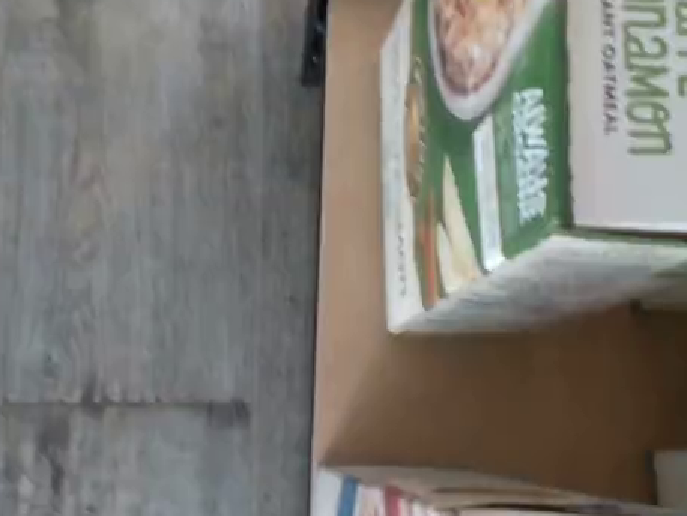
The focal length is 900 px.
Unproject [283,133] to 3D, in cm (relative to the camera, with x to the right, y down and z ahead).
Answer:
(-3.2, -6.6, 48.2)

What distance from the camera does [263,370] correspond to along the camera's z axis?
45.4 cm

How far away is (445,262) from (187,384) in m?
0.217

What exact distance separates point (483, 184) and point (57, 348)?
28.6 centimetres

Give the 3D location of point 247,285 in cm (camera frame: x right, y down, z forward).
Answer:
(-4.9, 1.4, 46.3)

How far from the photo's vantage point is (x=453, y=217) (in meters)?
0.262

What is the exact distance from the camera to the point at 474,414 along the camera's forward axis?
0.378 metres

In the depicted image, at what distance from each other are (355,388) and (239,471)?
3.96 inches

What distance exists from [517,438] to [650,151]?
210mm

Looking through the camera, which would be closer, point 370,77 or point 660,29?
point 660,29

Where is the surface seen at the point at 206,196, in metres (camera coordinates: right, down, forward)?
(-0.071, -0.032, 0.471)

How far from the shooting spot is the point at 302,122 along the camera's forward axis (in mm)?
485

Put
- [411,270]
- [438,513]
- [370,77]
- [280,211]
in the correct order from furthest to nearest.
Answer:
[280,211] → [370,77] → [411,270] → [438,513]

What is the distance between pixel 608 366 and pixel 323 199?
0.142m

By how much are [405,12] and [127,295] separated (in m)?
0.206

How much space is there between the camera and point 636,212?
0.189m

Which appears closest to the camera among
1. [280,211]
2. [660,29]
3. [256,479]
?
[660,29]

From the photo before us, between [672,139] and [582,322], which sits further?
[582,322]

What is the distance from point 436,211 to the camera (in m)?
0.283

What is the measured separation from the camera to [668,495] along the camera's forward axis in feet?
1.195

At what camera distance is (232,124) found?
48.1 cm

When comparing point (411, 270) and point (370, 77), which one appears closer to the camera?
point (411, 270)

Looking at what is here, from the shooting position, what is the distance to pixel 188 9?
0.492 metres
